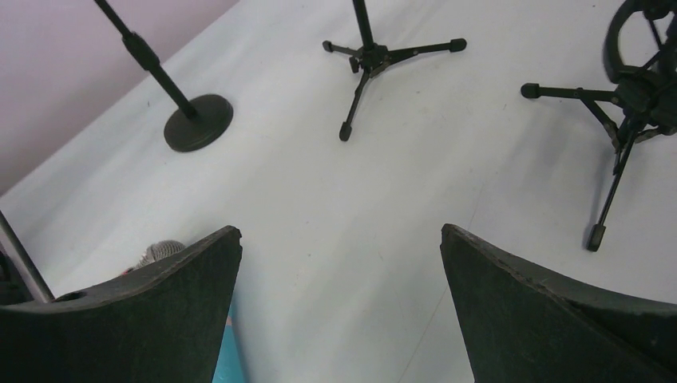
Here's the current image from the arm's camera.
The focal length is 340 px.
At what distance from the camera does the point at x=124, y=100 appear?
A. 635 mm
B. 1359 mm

A. 635 mm

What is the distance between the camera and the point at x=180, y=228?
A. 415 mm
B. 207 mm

A. 415 mm

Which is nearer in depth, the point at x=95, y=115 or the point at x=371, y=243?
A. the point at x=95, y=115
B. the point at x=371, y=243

B. the point at x=371, y=243

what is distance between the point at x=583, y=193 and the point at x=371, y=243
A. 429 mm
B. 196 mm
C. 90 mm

B. 196 mm

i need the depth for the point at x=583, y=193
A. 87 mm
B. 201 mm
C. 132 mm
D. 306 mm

D. 306 mm

